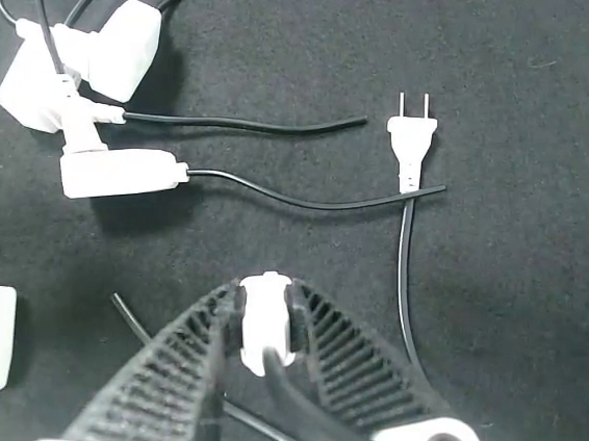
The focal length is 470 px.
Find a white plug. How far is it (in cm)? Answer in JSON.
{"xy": [265, 339], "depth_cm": 11.7}
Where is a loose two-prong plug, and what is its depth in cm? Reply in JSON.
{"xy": [410, 136], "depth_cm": 24.3}
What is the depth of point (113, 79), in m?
0.24
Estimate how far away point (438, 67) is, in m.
0.26
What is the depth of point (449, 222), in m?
0.23
